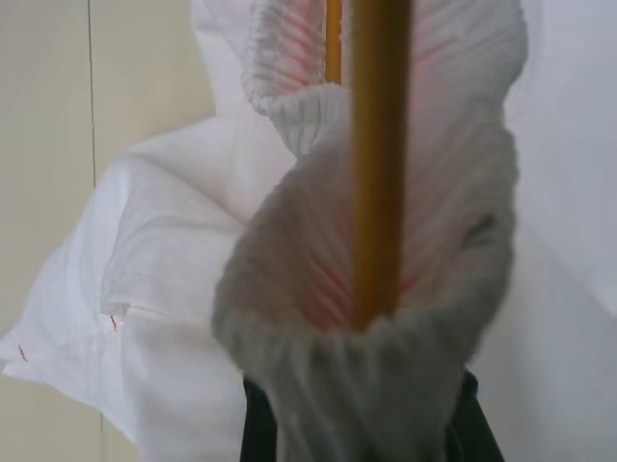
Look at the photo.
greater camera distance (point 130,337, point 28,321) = point 28,321
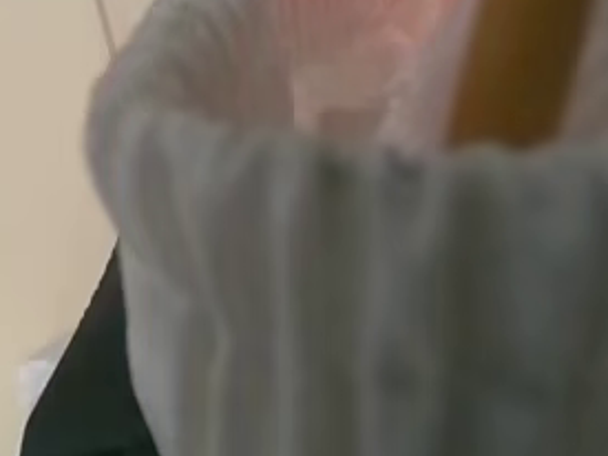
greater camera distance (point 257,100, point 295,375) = point 257,100
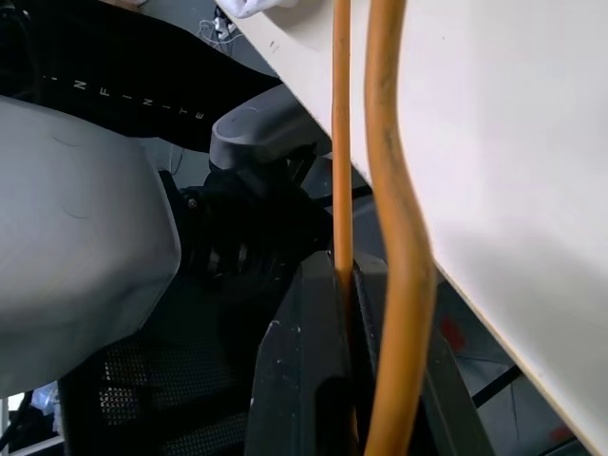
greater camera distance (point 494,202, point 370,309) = point 494,202
